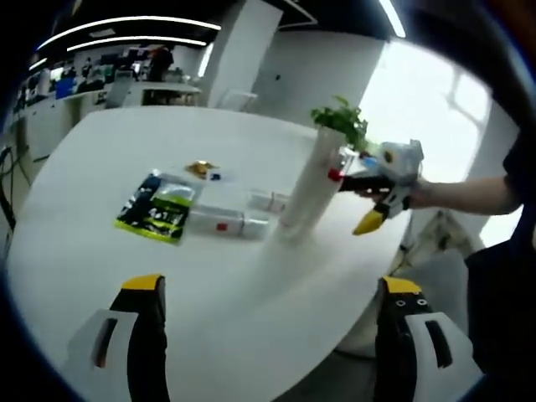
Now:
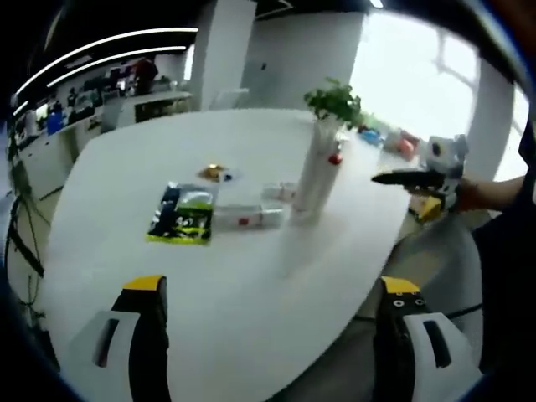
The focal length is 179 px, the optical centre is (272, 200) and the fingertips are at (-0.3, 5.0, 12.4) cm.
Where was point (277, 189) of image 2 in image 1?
[267, 198]
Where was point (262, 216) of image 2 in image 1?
[244, 225]
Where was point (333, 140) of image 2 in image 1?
[337, 152]
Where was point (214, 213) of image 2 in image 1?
[192, 212]
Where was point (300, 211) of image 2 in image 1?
[287, 226]
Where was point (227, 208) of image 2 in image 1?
[207, 208]
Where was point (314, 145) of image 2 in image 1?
[315, 152]
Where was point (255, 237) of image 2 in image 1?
[233, 246]
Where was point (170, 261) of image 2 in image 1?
[136, 254]
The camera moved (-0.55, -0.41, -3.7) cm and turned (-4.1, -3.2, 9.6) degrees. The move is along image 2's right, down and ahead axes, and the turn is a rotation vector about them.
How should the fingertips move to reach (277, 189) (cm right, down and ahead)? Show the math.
Match in image 1: (267, 198)
Lens distortion: small
With the camera's turn undone = (267, 198) rotated by (4.1, 3.2, -9.6) degrees = (276, 185)
Disparity in y = 185 − 189 = -4 px, too small to triangulate
Depth by eye ≈ 37.4 cm
Right of the camera = (x − centre x) × depth / focal length = (277 − 272) × 37.4 / 179 = 1.0 cm
Down from the camera = (y − centre y) × depth / focal length = (189 − 200) × 37.4 / 179 = -2.3 cm
Offset = (right, down, depth) − fingertips = (1.0, -2.3, 37.4) − (-0.3, 5.0, 12.4) = (1.3, -7.3, 25.0) cm
Would the fingertips close on that exact spot? no
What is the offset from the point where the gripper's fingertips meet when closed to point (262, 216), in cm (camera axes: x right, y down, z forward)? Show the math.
Match in image 1: (244, 225)
Lens distortion: small
With the camera's turn undone = (244, 225) rotated by (4.1, 3.2, -9.6) degrees = (258, 215)
Disparity in x = 258 − 262 = -4 px, too small to triangulate
Depth by eye ≈ 30.4 cm
Right of the camera = (x − centre x) × depth / focal length = (262 − 272) × 30.4 / 179 = -1.7 cm
Down from the camera = (y − centre y) × depth / focal length = (216 − 200) × 30.4 / 179 = 2.7 cm
Offset = (right, down, depth) − fingertips = (-1.7, 2.7, 30.4) − (-0.3, 5.0, 12.4) = (-1.4, -2.3, 18.0) cm
Would the fingertips close on that exact spot? no
